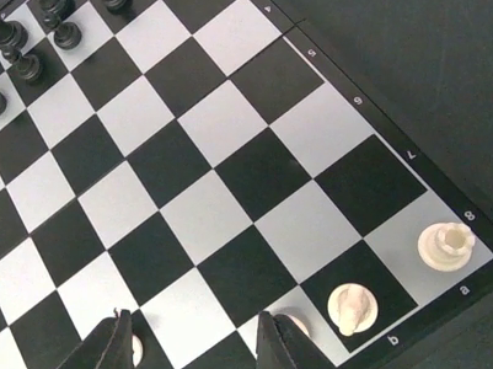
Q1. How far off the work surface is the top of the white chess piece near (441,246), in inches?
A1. It reaches 1.7 inches.

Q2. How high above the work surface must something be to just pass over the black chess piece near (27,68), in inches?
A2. Its top is 1.0 inches up.

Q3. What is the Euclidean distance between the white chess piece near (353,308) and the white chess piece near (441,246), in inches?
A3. ~1.5 inches

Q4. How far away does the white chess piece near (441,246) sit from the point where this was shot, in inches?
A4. 6.2 inches, roughly.

